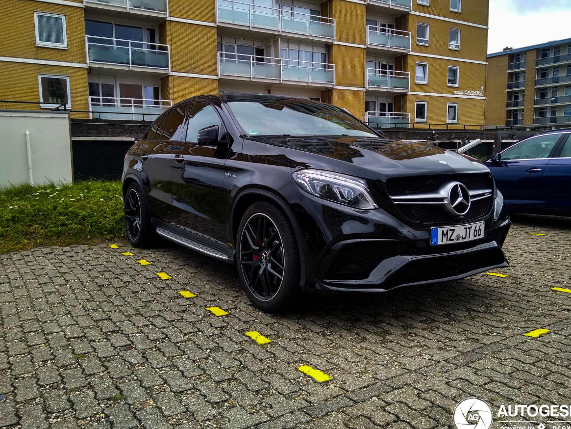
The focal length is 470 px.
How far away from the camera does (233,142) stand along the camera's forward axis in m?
4.11

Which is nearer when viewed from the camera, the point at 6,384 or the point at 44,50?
the point at 6,384

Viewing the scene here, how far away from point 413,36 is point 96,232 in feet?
113

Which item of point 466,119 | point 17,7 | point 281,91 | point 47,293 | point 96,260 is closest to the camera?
point 47,293

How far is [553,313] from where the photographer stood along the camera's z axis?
3.63m

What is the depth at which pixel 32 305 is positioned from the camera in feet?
12.9

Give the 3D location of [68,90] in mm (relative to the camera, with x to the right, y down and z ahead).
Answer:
(-10868, -6239, 23518)

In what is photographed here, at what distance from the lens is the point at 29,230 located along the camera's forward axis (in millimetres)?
6643

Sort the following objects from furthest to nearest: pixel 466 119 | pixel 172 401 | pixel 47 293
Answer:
pixel 466 119, pixel 47 293, pixel 172 401

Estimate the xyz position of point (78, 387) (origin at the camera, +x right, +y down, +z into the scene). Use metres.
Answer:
(-1.13, 0.94, 2.58)

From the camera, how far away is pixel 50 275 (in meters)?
4.86

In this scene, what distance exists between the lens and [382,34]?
33.7 m

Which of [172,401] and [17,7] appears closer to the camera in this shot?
[172,401]

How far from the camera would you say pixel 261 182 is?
353cm

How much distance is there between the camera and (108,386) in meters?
2.59

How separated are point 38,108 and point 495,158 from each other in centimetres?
2159

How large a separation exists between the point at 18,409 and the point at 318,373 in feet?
5.11

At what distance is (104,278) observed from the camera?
4738mm

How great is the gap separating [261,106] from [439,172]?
1.98 m

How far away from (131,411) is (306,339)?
49.0 inches

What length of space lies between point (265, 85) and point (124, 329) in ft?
93.7

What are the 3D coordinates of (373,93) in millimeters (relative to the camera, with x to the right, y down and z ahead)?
(6656, -9165, 35218)

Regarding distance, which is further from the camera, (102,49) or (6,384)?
(102,49)
